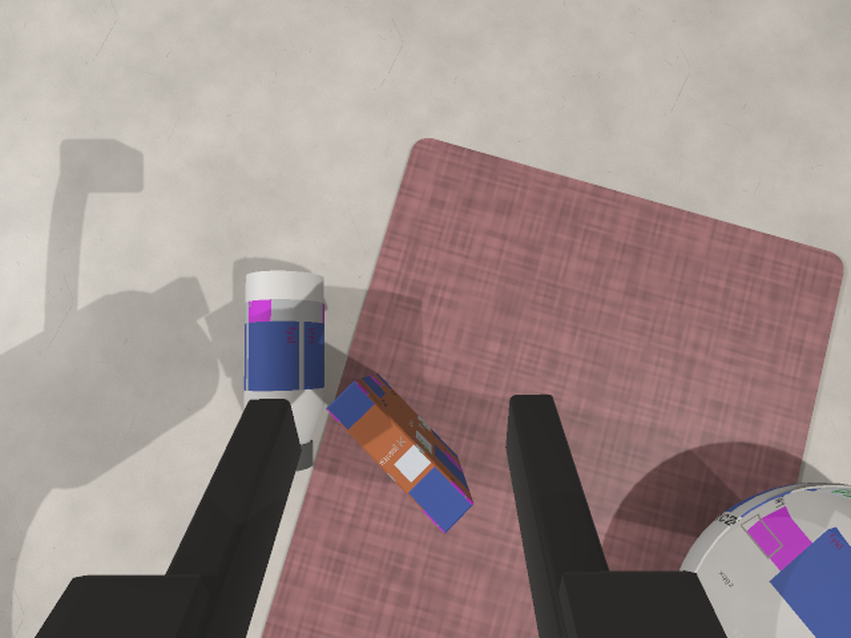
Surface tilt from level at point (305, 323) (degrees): 45
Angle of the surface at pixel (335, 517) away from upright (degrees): 90
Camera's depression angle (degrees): 85
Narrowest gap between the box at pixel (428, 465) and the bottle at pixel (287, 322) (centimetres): 1.6
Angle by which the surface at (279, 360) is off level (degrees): 9
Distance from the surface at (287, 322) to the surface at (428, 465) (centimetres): 10.8
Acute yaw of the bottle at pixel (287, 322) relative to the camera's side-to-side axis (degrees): 89
